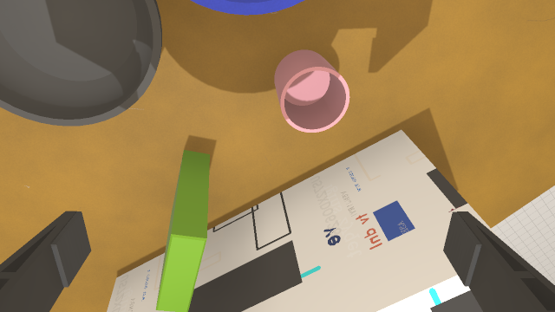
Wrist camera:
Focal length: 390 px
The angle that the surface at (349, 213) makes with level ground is 90 deg.
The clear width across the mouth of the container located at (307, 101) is 3.0 centimetres.
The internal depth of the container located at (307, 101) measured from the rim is 2.8 centimetres.
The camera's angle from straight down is 31 deg.
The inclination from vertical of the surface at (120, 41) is 90 deg.
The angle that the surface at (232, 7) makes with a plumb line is 90 deg.
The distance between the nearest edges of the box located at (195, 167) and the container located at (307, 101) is 5.2 centimetres.
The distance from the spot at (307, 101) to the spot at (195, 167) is 7.1 centimetres.
